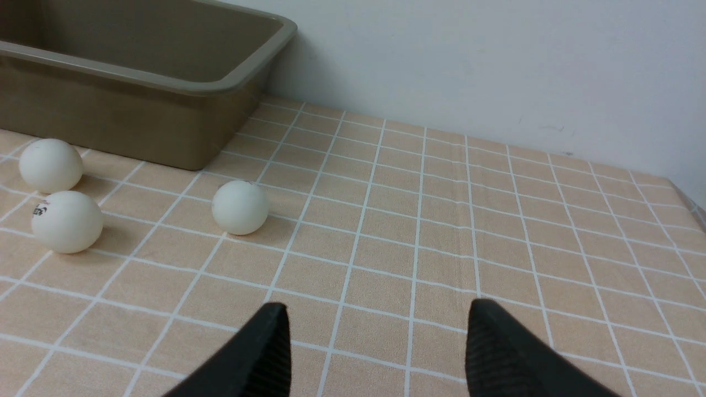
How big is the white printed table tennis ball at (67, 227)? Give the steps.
Real size ≈ 3.9 cm
Edge pixels: (67, 191), (67, 253)
Apparent size = 253 - 191 = 62 px
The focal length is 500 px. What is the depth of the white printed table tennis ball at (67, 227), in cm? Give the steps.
Depth = focal length * real size / apparent size = 500 * 3.9 / 62 = 31.5 cm
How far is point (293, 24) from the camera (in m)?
0.517
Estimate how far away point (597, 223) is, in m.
0.478
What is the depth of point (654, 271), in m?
0.429
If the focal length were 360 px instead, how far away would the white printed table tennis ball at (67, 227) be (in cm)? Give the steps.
Depth = focal length * real size / apparent size = 360 * 3.9 / 62 = 22.6 cm
